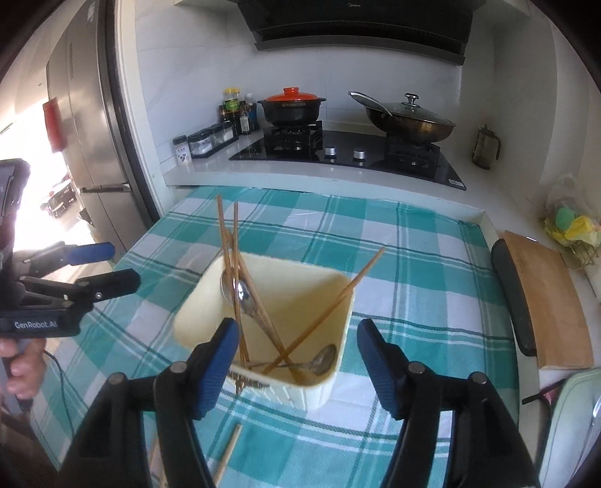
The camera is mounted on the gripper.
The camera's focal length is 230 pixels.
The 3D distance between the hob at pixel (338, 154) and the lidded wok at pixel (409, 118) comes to 254 mm.
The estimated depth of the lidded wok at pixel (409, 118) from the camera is 506 mm.
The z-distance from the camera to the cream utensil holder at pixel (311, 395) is 170 mm.
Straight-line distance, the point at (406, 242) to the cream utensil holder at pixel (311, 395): 382 mm.
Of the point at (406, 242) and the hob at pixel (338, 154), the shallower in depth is the point at (406, 242).
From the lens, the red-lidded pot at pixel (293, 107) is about 654 mm away.
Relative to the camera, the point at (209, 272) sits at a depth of 250 mm.
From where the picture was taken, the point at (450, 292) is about 345 mm away.
